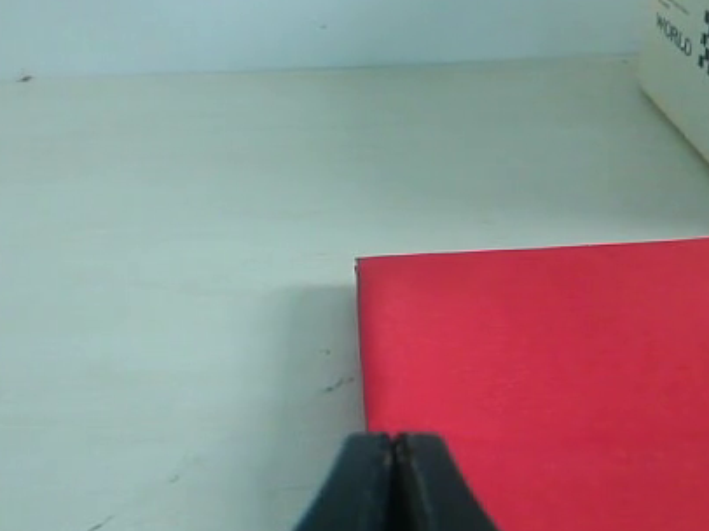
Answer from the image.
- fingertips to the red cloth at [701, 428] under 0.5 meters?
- yes
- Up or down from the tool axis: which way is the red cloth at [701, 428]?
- down
